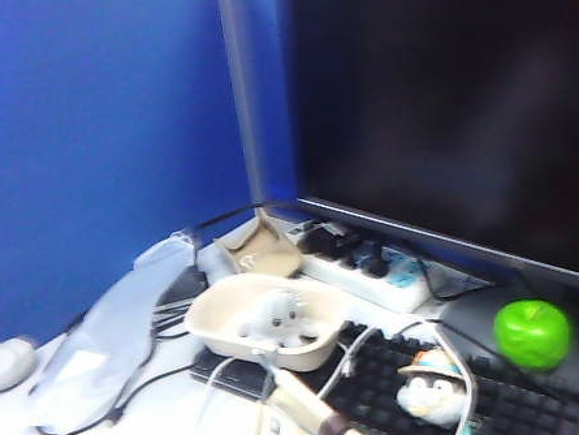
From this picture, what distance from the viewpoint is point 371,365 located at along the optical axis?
64.5 cm

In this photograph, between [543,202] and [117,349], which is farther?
[117,349]

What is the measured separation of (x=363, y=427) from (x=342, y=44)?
408 millimetres

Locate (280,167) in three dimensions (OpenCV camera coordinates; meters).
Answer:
(-0.015, -0.086, 1.030)

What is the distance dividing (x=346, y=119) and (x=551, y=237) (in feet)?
0.871

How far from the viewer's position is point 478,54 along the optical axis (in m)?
0.554

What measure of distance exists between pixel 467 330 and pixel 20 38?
631 mm

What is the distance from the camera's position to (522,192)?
57.8 cm

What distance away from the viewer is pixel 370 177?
0.706m

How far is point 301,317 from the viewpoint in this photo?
2.213 ft

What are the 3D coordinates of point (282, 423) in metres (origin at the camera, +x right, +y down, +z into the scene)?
(-0.006, 0.173, 0.493)

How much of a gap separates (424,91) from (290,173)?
0.436 metres

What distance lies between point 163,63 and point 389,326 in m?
0.490

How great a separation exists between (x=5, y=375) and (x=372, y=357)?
43.6cm

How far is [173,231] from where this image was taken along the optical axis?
3.141 feet

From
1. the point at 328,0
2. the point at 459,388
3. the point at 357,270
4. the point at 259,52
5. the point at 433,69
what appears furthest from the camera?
the point at 259,52

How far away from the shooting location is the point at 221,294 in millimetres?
739

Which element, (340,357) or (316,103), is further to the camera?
(316,103)

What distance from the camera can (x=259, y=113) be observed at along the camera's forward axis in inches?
39.78

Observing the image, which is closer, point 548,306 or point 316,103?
point 548,306

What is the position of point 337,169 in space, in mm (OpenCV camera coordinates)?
(60, -59, 737)

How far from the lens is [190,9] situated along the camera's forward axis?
2.952 feet

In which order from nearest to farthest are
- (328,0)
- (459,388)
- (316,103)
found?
(459,388) → (328,0) → (316,103)
